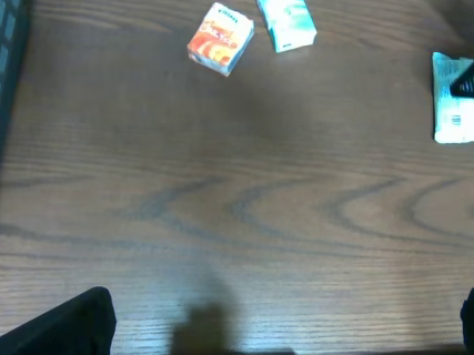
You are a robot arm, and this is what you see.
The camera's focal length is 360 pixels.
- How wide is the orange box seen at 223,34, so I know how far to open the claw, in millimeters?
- Around 55 mm.
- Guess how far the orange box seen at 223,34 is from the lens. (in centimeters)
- Around 41.8 cm.
